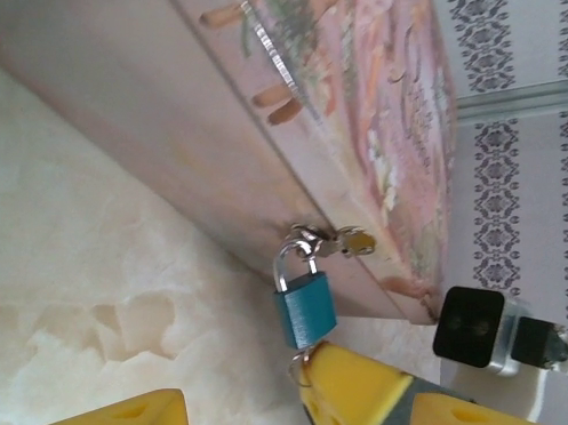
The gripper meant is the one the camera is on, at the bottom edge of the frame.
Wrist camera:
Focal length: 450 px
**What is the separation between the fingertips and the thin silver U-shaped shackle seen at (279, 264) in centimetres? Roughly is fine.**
9 centimeters

